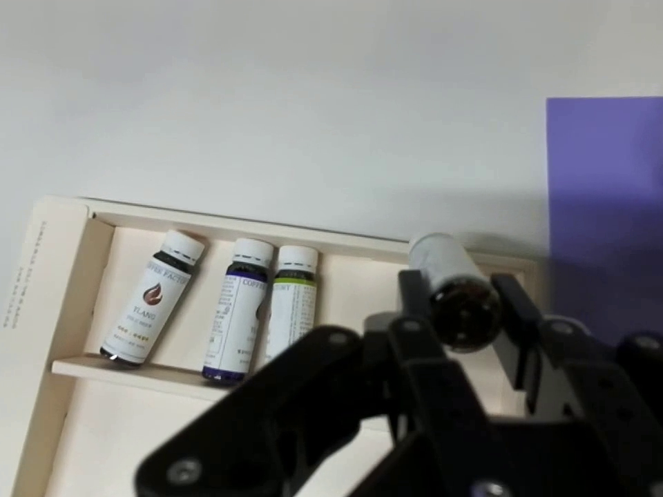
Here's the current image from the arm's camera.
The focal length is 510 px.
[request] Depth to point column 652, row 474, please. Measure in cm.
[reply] 7.0 cm.
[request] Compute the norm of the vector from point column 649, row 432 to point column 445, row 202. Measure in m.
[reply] 0.221 m.
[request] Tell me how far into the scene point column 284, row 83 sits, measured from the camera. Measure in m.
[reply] 0.327 m.
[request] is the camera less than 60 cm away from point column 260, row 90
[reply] Yes.
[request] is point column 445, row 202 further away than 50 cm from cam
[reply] No.
